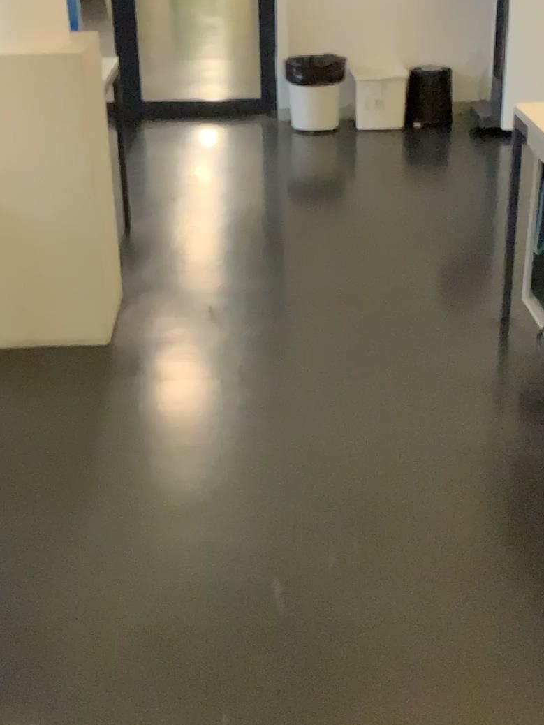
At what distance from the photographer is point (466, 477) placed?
2895 millimetres

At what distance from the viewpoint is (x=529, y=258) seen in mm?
3490

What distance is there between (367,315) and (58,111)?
1265mm

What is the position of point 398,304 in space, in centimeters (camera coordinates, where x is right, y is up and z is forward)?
(46, 21, 404)

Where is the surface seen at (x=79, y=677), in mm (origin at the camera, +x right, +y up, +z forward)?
(-381, -621, 2213)

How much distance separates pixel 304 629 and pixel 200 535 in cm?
43

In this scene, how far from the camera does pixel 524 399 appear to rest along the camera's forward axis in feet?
10.8

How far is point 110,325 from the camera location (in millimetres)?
3855

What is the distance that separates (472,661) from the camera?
2.23m

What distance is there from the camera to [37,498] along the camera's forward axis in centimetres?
285

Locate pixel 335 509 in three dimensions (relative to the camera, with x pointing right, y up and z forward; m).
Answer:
(0.16, -0.36, 2.77)

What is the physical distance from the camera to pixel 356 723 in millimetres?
2076

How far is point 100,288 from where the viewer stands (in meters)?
3.72

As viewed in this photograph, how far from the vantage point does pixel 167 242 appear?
4764mm
